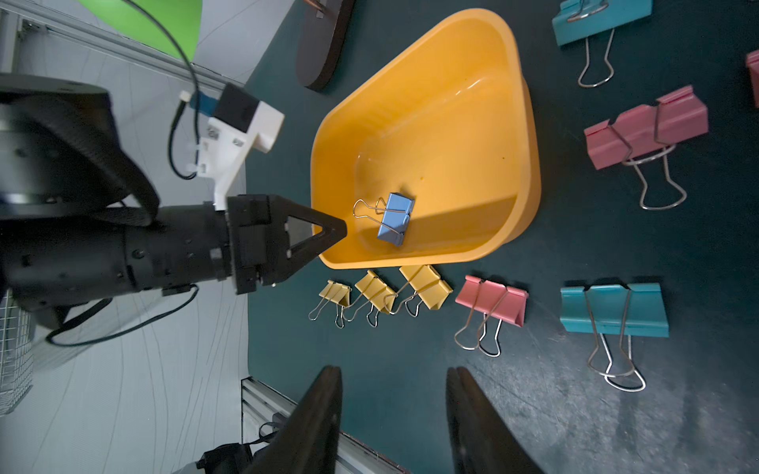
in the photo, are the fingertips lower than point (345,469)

No.

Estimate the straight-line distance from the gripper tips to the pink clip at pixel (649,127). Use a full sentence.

The distance separating the pink clip at pixel (649,127) from the fingertips is 0.196 m.

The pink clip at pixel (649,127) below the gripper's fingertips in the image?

No.

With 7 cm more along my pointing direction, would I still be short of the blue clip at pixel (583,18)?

Yes

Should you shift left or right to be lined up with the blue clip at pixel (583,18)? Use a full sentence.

In the photo, the blue clip at pixel (583,18) is found to the right of the gripper.

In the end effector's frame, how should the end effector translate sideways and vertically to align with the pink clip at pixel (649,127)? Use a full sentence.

To line the gripper up with the pink clip at pixel (649,127) in its own frame, it should move 0.152 m right and 0.069 m up.

